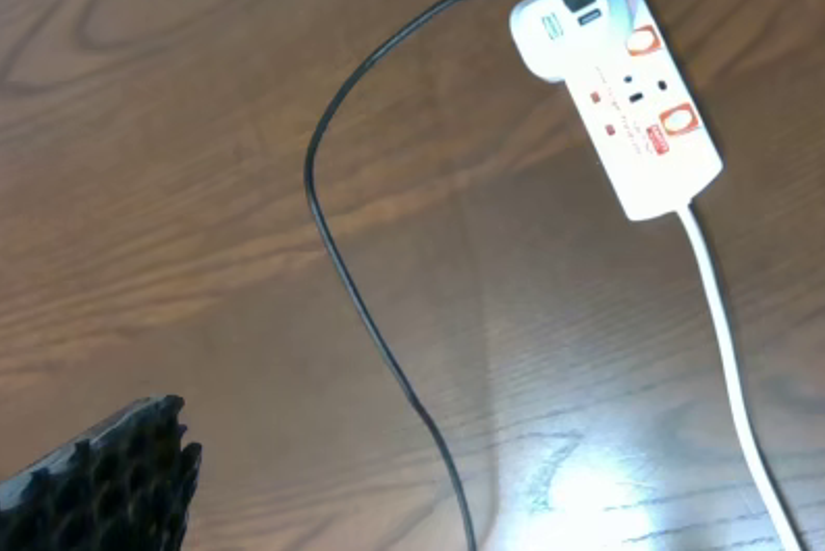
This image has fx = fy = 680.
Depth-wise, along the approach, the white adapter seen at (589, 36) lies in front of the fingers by 31.7 centimetres.
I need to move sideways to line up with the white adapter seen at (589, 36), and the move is 5.3 centimetres right.
